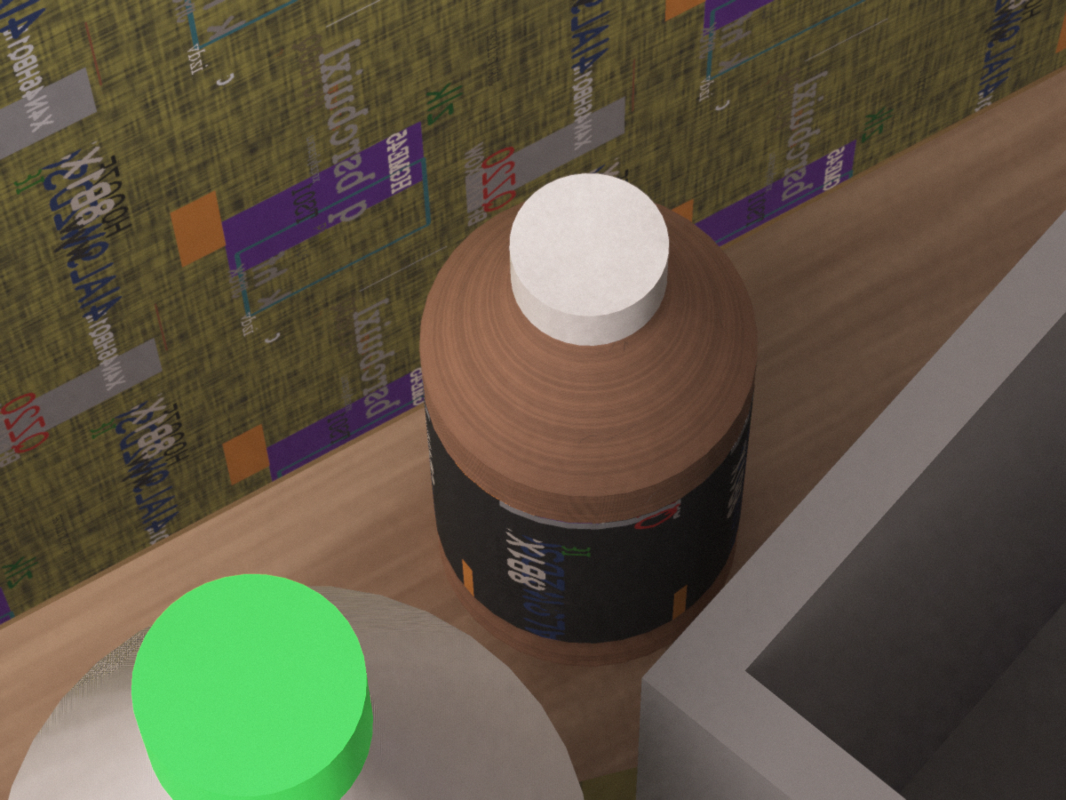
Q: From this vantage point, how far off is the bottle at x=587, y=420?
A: 0.690 metres
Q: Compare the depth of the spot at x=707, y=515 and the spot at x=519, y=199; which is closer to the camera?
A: the spot at x=707, y=515
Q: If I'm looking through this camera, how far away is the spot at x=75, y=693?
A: 0.532 metres
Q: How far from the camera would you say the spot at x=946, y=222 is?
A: 0.830 metres
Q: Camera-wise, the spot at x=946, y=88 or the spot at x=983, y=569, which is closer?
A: the spot at x=983, y=569
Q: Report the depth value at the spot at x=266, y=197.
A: 1.053 metres
